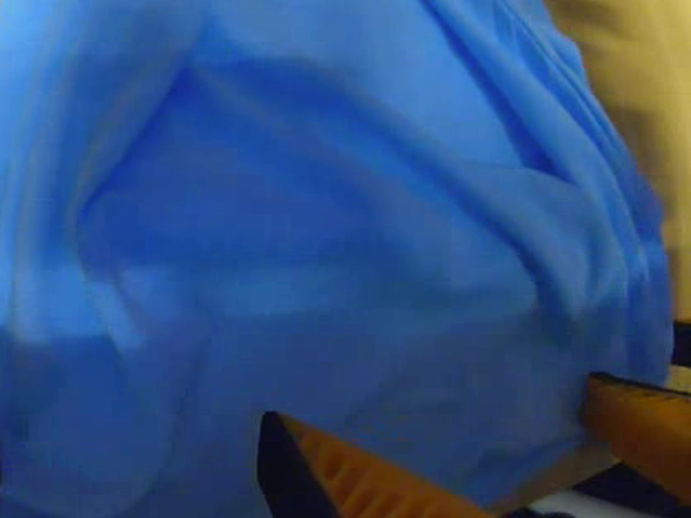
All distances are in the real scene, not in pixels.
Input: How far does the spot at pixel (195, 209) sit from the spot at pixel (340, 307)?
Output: 5.9cm
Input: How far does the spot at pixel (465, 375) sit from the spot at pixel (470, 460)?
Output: 4.0cm
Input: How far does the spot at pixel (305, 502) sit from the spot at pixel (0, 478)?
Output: 8.9cm
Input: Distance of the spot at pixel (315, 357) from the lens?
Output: 17.0cm
